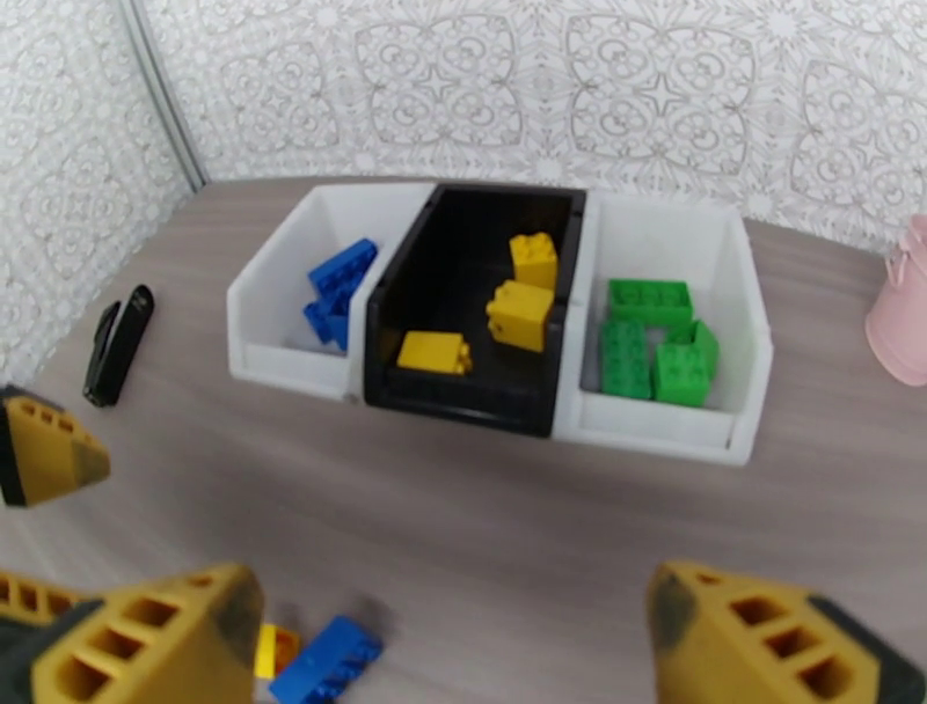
To push the yellow lego at x=519, y=306 toward the blue brick at x=333, y=661, which side of the yellow lego at x=519, y=306 does my hand go on, right or left, from the camera's view?
Right
A laser rangefinder at the camera fires one pulse that strikes both the blue brick at x=333, y=661 and the yellow lego at x=519, y=306. Does the reflection off the blue brick at x=333, y=661 come back earlier?
Yes
If a robot cleared objects in order of distance from the camera, nearest first, would the blue brick at x=333, y=661 be cleared before the yellow lego at x=519, y=306?
Yes
Shifting my gaze from the blocky yellow brick at x=532, y=250 to the blue brick at x=333, y=661 in this shot, do my eyes move right or left?
Left
For a loop over y counting up from 0 in top-left-origin pixel coordinates, which is reached first, the blue brick at x=333, y=661 or the yellow lego at x=519, y=306?
The yellow lego
